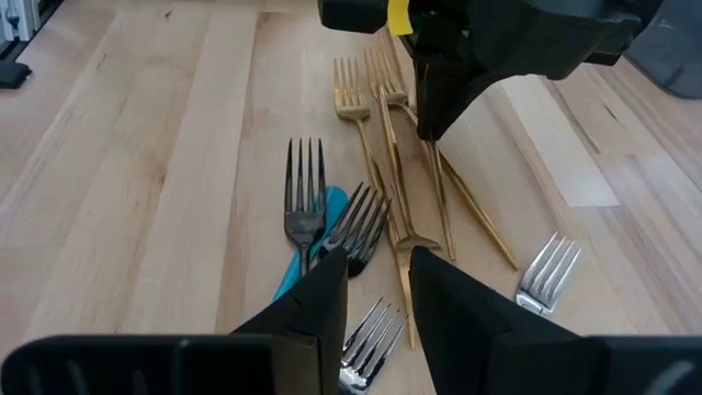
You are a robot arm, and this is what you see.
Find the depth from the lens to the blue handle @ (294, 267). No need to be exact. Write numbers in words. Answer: Twenty centimetres.
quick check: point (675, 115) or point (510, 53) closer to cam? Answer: Point (510, 53).
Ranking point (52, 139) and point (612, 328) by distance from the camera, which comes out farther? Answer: Point (52, 139).
